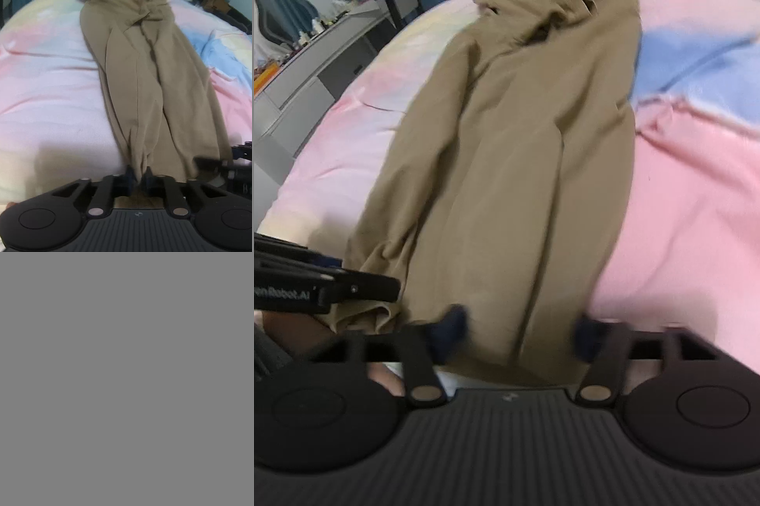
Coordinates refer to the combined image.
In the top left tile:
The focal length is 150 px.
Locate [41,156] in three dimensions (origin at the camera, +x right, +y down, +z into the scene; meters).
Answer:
(-0.093, 0.032, 0.136)

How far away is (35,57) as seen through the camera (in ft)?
0.62

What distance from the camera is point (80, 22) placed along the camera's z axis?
236mm

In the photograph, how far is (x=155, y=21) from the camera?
0.26 meters

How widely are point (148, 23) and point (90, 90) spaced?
211mm

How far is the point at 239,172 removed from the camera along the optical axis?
10.1 cm

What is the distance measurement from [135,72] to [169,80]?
1.84 inches

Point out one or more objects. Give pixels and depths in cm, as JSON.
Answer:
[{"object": "tan garment", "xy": [147, 81], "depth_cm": 17.4}, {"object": "pastel bedspread", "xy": [40, 93], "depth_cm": 16.5}]

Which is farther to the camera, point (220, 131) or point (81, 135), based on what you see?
point (220, 131)

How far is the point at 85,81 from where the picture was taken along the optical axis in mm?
181

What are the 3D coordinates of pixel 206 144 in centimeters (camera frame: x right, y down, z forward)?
(9.6, 2.1, 15.1)

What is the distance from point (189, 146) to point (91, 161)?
10.9cm

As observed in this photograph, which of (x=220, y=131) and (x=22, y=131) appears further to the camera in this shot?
(x=220, y=131)

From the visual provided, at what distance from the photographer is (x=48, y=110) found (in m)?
0.16

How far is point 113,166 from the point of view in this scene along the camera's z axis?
146 mm

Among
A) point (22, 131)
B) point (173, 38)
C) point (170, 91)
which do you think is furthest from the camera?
point (173, 38)

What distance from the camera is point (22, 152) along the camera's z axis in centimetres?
13.2

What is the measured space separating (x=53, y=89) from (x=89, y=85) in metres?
0.05
